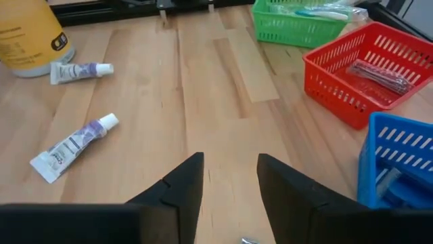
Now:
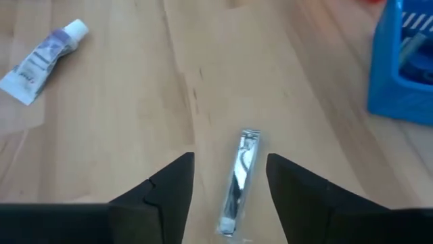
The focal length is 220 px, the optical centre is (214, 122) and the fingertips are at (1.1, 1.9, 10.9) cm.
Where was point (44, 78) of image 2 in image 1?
[71, 160]
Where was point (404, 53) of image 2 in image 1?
[384, 184]
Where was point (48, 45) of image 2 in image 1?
[83, 133]
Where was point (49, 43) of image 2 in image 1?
[84, 132]
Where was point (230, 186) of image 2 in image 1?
out of view
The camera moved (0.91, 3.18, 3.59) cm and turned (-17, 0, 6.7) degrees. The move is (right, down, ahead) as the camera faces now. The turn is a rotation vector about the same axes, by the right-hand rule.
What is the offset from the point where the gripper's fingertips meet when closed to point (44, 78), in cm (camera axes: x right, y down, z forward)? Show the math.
In image 1: (71, 160)
Lens distortion: small
With the camera's turn undone = (71, 160) rotated by (17, 0, -6.7) degrees = (75, 111)
Shift in y = 111 - 78 = 33 px
Pixels from centre = 111 - 122 = -11 px
Depth = (focal length * move down - pixels from centre * move ahead) / shift = (220 * 3.18 - (-11) * 3.59) / 33 = (699.6 - (-39.49)) / 33 = 739.09 / 33 = 22.4 cm
Right of the camera ~ -17.5 cm
Down from the camera ~ -4.6 cm
Offset = (right, down, depth) - fingertips = (-17.5, -4.6, 22.4) - (1.1, 1.9, 10.9) = (-18.6, -6.5, 11.5) cm
If I closed now, would that point be between the fingertips? no
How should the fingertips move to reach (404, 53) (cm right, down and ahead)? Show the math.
In image 1: (384, 184)
Lens distortion: small
With the camera's turn undone = (384, 184) rotated by (17, 0, -6.7) degrees = (382, 98)
Shift in y = 98 - 53 = 45 px
Pixels from centre = 98 - 122 = -24 px
Depth = (focal length * move down - pixels from centre * move ahead) / shift = (220 * 3.18 - (-24) * 3.59) / 45 = (699.6 - (-86.16)) / 45 = 785.76 / 45 = 17.5 cm
Right of the camera ~ 15.4 cm
Down from the camera ~ -5.5 cm
Offset = (right, down, depth) - fingertips = (15.4, -5.5, 17.5) - (1.1, 1.9, 10.9) = (14.3, -7.4, 6.6) cm
If I closed now, would that point be between the fingertips? no
